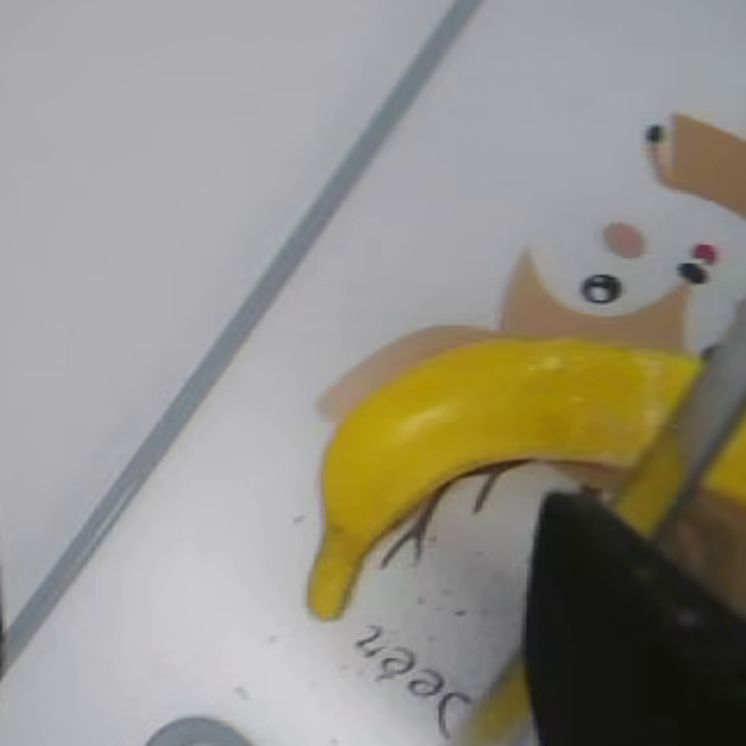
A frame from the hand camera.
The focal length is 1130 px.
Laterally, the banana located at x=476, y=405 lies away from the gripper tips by 6.2 centimeters right.
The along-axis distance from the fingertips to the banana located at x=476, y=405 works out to 17.9 centimeters.
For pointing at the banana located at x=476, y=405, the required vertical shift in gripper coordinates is down.
